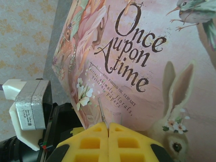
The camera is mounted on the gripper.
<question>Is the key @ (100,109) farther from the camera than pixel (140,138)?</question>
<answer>yes</answer>
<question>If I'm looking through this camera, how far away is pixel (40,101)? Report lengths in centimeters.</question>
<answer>~12.6 cm</answer>
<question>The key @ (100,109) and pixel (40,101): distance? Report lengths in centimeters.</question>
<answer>~5.9 cm</answer>
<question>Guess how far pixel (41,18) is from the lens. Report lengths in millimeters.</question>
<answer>~575 mm</answer>
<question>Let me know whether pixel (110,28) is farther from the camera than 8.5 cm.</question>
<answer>yes</answer>
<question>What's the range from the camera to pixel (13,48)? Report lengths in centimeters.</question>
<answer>~53.0 cm</answer>
